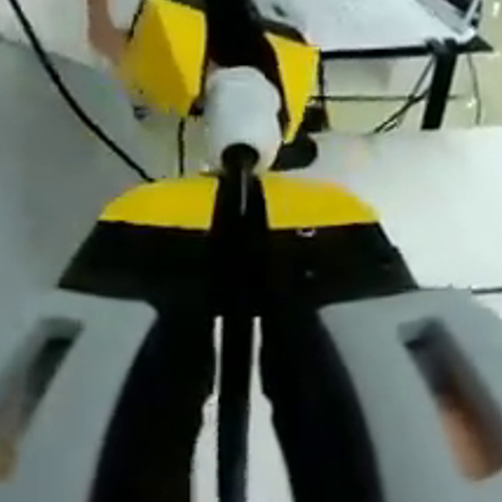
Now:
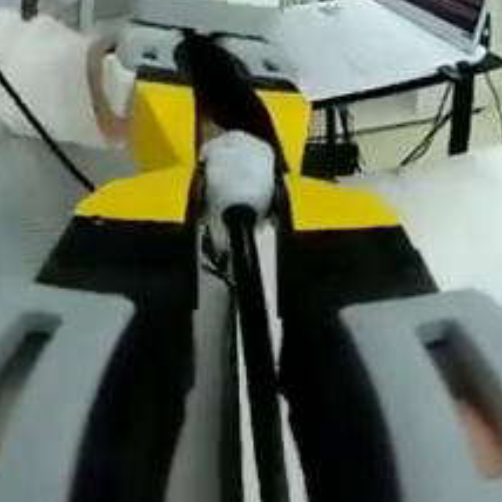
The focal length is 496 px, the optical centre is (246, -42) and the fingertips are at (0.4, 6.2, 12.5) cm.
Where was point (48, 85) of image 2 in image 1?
out of view
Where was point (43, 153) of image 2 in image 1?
[30, 62]
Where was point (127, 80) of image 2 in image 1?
out of view
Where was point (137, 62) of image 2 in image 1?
out of view
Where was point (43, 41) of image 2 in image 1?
out of view
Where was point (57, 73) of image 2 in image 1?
out of view
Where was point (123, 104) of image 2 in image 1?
[128, 16]
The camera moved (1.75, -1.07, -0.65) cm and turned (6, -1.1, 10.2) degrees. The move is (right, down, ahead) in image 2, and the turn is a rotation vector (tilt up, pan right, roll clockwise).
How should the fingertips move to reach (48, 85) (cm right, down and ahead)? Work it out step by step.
Same point in image 1: out of view, so can't triangulate
Estimated depth ≈ 29.8 cm
Right of the camera ≈ -12.9 cm
Down from the camera ≈ 8.3 cm
From the fingertips = (right, down, depth) - fingertips = (-12.9, 8.3, 29.8) - (0.4, 6.2, 12.5) = (-13.3, 2.1, 17.3) cm
If I closed now, would that point be between the fingertips? no
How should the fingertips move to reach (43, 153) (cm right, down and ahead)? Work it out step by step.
Same point in image 1: (30, 62)
Lens distortion: too large to triangulate
Estimated depth ≈ 29.2 cm
Right of the camera ≈ -13.5 cm
Down from the camera ≈ 13.0 cm
From the fingertips = (right, down, depth) - fingertips = (-13.5, 13.0, 29.2) - (0.4, 6.2, 12.5) = (-13.9, 6.8, 16.7) cm
If I closed now, would that point be between the fingertips? no
